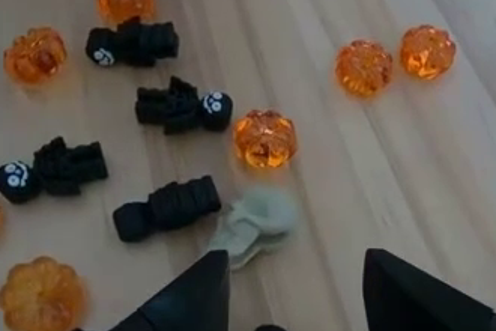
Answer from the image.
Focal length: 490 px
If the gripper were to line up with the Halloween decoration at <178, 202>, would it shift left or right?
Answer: Left, as far as I can tell.
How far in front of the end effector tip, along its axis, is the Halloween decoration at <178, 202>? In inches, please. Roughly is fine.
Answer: Still 2 in.
